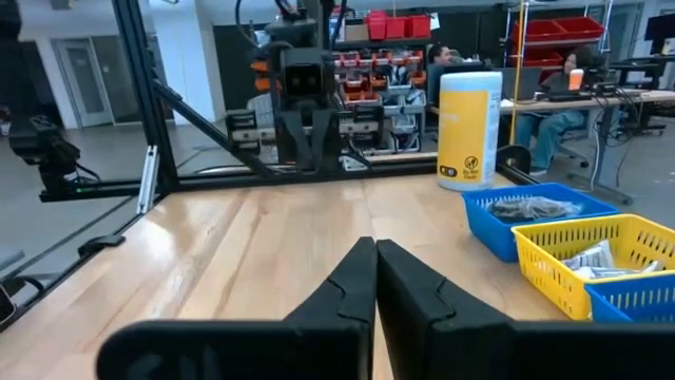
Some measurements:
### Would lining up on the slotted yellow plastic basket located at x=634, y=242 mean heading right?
yes

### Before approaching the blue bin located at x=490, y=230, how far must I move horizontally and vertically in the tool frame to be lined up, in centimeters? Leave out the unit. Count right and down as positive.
(17.7, 14.0)

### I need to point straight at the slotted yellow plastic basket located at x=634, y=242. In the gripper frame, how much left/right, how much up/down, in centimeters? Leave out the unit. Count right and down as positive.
(32.7, 13.6)

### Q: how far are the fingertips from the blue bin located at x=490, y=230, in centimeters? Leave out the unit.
36.9

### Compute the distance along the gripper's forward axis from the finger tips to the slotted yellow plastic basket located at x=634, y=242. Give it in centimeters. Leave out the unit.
25.5

